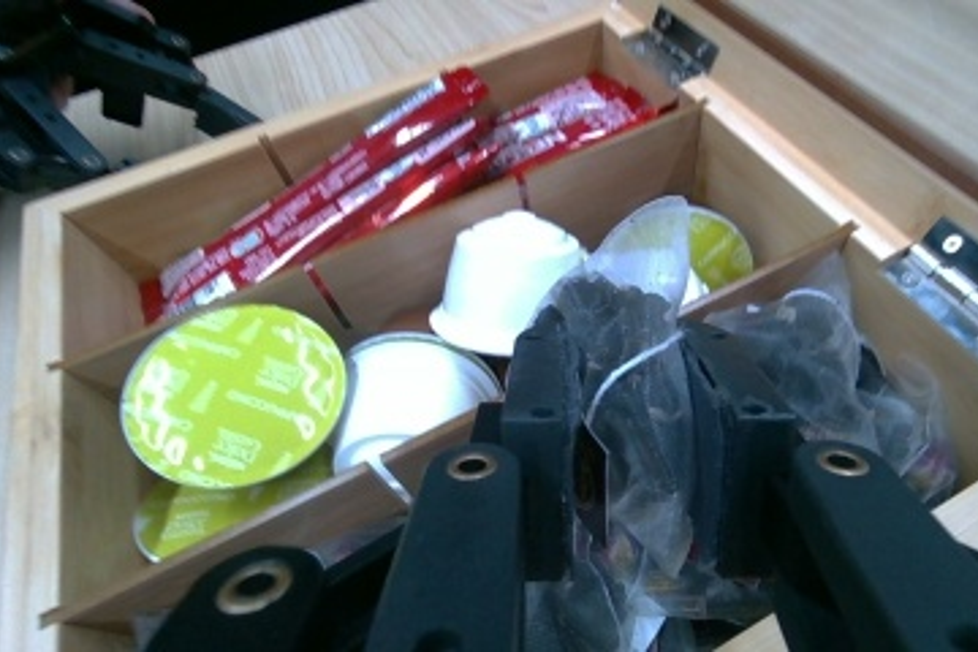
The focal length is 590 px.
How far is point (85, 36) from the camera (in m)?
0.269
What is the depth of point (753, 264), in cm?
20.4
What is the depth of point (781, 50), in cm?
19.0
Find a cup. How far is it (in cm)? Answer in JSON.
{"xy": [512, 256], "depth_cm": 16.8}
